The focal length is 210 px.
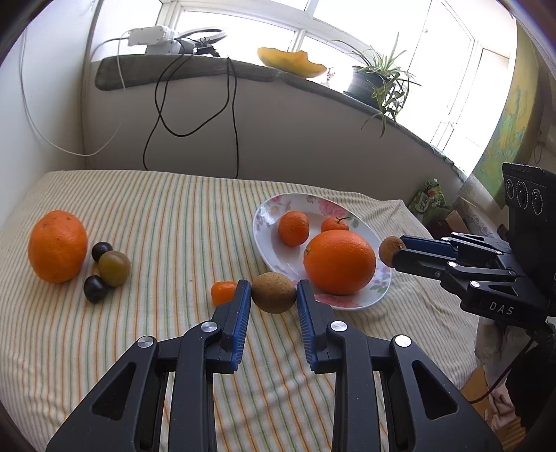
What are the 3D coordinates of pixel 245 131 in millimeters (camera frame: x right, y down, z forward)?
(-68, -233, 464)

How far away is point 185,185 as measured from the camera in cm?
28.8

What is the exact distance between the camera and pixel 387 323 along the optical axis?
0.21m

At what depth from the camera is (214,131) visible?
44.1 centimetres

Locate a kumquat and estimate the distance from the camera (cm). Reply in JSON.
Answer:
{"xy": [223, 291], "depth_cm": 16.9}

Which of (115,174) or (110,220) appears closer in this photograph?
(110,220)

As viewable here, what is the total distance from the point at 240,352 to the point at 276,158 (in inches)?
20.45

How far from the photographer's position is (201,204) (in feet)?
0.88

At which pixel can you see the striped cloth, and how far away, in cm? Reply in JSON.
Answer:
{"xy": [156, 216], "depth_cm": 22.9}

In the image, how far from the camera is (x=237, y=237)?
0.25m

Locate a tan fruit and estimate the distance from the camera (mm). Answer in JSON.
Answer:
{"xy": [274, 293], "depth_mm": 115}

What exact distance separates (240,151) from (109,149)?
340 mm

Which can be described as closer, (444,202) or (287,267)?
(287,267)

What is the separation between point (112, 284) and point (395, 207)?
52.6 centimetres

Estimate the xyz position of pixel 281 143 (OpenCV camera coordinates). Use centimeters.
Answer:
(1.8, -22.1, 50.9)

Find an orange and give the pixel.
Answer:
(57, 250)

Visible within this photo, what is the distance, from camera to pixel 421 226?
0.42 m

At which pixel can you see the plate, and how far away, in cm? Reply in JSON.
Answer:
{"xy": [266, 226], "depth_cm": 23.9}

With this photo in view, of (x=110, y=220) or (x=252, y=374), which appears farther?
(x=110, y=220)

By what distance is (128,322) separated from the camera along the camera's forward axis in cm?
13.5

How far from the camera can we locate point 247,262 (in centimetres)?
22.5

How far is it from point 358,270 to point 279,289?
101mm
